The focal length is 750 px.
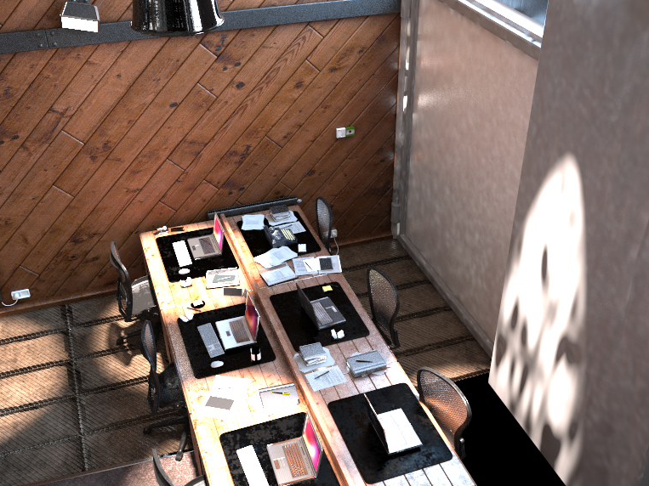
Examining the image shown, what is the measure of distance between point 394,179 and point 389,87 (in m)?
1.13

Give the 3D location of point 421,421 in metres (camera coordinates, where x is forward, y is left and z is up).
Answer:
(5.67, -0.74, -1.36)

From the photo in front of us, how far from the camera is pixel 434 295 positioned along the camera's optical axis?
8220 mm

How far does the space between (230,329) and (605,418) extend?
313 cm

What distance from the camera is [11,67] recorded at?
6.81 metres

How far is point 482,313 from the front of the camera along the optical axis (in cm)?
747

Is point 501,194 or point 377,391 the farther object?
point 501,194

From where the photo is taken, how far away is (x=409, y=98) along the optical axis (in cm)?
810

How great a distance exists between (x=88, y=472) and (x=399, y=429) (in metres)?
2.65

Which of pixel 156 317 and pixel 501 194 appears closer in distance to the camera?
pixel 501 194

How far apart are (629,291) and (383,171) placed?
4.34m

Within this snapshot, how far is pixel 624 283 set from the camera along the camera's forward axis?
15.6ft

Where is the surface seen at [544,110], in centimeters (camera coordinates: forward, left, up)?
(526, -154, 93)

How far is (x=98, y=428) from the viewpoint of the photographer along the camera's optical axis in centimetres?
665

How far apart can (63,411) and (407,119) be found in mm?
4557

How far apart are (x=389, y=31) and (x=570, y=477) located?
4.68 meters

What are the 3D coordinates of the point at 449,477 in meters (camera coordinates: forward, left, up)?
(5.22, -0.88, -1.65)

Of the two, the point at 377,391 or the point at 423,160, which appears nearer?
the point at 377,391

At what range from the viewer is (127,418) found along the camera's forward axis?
6747mm

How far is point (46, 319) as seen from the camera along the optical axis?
7.95m

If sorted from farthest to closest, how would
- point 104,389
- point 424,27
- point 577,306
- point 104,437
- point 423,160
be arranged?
point 423,160, point 424,27, point 104,389, point 104,437, point 577,306

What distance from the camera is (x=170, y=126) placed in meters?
7.58

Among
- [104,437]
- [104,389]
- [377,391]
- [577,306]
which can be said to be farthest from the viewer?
[104,389]
